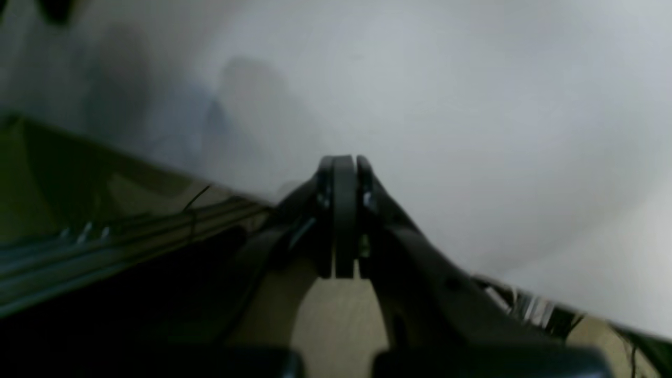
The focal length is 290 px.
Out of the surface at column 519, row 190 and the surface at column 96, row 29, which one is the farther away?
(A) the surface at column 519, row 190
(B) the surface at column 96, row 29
B
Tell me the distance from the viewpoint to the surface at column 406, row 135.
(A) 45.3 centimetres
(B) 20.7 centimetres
B
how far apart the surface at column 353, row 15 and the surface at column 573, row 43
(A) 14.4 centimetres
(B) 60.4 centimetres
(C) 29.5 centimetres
A
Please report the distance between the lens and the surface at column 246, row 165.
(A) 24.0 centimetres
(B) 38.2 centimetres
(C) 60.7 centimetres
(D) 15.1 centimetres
A
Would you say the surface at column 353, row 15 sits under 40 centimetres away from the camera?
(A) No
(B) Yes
B
